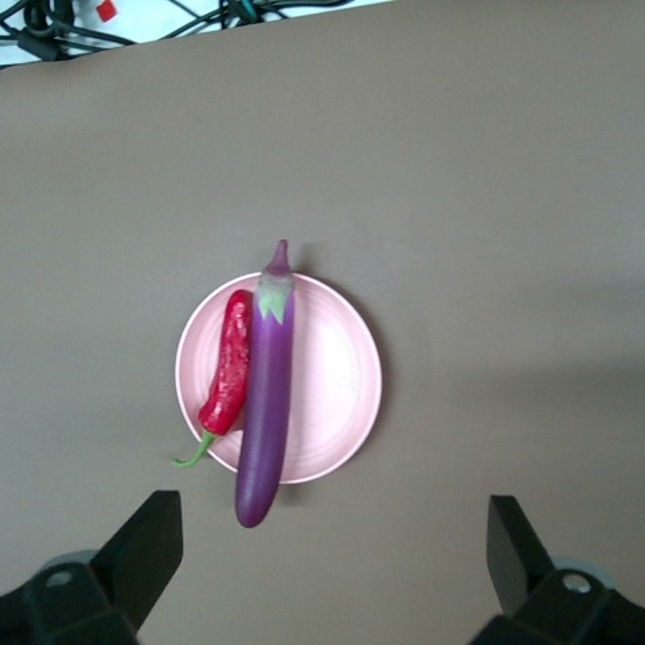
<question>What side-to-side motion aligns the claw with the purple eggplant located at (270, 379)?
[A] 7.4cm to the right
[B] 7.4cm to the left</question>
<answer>[B]</answer>
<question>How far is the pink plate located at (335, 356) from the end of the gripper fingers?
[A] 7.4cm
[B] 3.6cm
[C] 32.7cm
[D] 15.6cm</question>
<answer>[C]</answer>
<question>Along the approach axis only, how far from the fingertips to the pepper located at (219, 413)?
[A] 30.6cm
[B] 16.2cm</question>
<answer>[A]</answer>
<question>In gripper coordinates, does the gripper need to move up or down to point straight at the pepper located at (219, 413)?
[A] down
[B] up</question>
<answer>[A]</answer>
